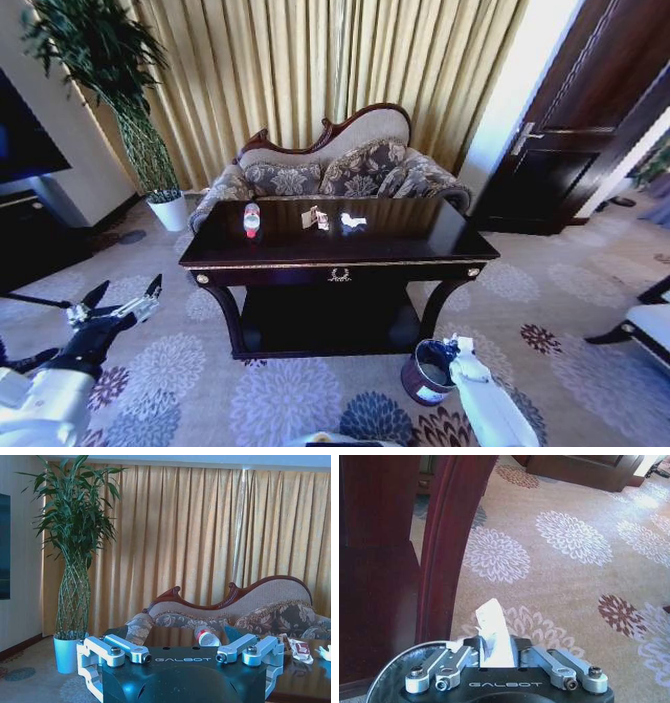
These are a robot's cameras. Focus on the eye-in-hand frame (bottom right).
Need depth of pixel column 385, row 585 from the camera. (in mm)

697 mm

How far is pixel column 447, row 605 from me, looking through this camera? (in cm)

51.7 cm

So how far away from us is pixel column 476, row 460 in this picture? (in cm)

33.7 cm

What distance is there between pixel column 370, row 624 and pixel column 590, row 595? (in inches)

32.9 in

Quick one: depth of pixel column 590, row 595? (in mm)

1110 mm

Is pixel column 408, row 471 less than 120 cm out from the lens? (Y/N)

Y

